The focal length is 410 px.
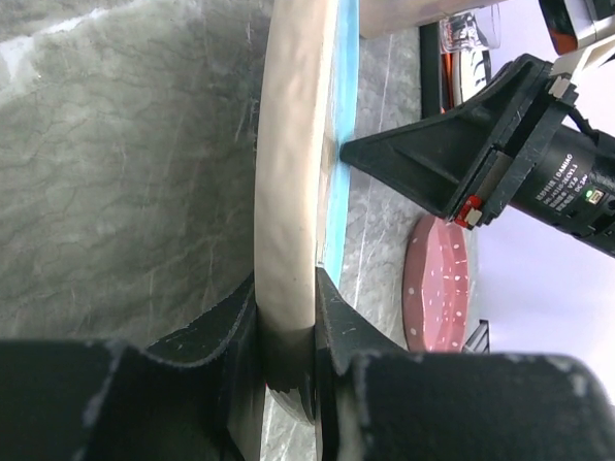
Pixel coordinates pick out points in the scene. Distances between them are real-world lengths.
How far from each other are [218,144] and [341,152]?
0.092m

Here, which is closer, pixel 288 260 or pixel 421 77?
pixel 288 260

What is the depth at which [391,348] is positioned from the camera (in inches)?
3.05

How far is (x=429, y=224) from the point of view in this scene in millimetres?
419

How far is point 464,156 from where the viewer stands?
0.237 meters

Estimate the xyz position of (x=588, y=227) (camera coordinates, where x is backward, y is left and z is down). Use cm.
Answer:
(-23.2, -16.4, -0.2)

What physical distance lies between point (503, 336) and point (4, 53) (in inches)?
32.47

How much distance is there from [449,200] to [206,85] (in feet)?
0.495

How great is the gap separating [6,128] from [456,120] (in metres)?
0.215

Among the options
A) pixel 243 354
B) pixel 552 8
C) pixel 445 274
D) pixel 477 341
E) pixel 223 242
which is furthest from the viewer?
pixel 477 341

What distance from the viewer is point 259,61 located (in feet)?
0.739

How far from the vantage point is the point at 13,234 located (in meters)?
0.126

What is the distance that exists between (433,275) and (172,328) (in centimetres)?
35.1

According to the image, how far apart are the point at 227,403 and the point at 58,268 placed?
10.4 cm

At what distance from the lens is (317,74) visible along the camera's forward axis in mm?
83

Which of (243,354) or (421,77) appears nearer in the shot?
(243,354)

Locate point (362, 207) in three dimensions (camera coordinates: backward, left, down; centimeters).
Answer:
(-33.2, -4.5, -1.9)

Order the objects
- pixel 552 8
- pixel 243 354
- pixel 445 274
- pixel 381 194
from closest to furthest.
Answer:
pixel 243 354
pixel 552 8
pixel 381 194
pixel 445 274

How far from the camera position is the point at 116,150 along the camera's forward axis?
15.5 centimetres

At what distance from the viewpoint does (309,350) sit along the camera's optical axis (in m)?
0.097

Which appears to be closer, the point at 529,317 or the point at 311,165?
the point at 311,165

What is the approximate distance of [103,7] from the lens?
150 millimetres

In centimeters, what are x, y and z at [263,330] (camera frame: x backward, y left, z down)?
(-10.1, 1.1, 2.5)
